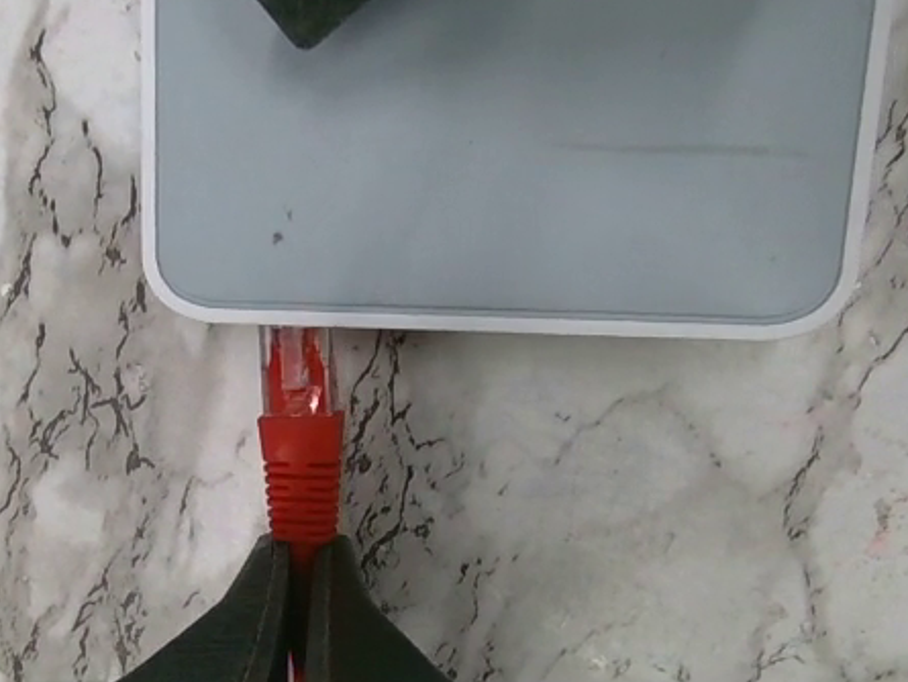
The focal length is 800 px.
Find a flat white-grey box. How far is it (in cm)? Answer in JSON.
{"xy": [543, 158], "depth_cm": 11.3}
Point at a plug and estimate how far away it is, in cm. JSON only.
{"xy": [294, 393], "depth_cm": 13.0}
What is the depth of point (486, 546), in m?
0.149
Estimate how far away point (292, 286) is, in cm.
12.1
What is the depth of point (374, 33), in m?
0.114
